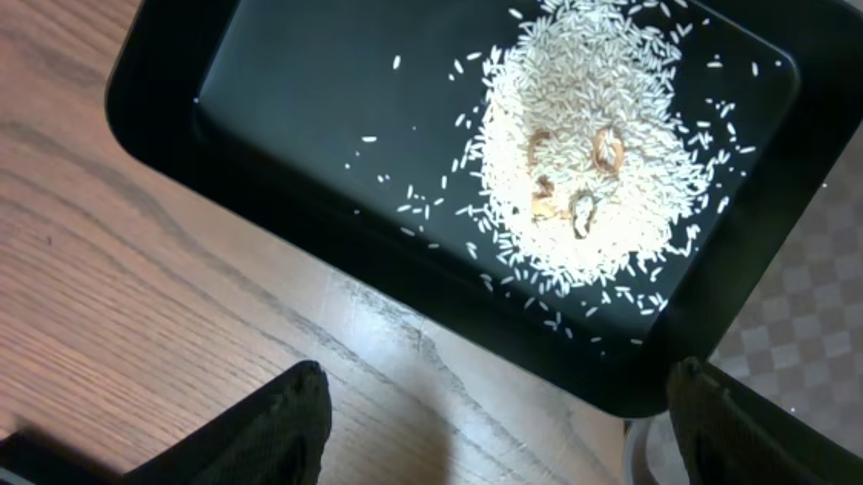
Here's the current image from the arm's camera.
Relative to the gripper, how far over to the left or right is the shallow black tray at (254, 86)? About 11.6 cm left.
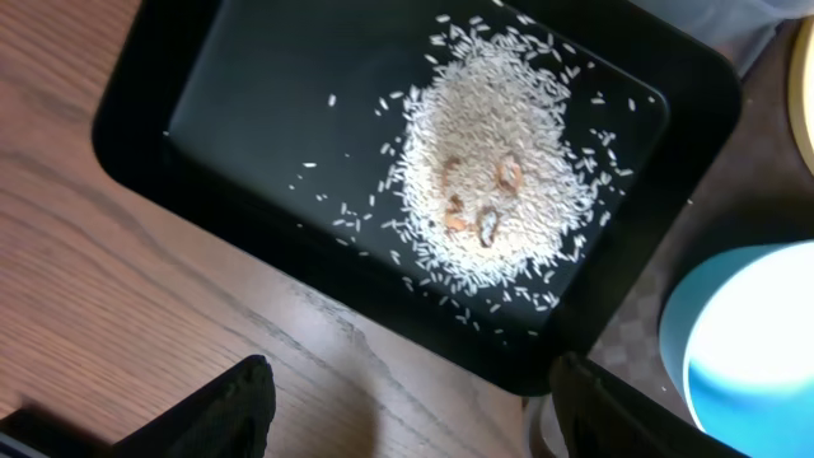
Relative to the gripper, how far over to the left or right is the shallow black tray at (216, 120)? About 11.1 cm left.
